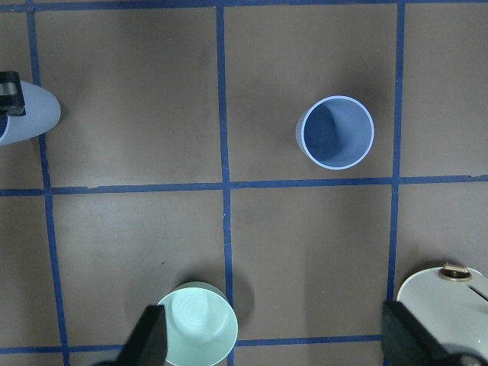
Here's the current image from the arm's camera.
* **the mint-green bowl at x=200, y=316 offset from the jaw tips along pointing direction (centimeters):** 34
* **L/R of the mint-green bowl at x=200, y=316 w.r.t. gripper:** left
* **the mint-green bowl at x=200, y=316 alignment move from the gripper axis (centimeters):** 8 left and 18 down
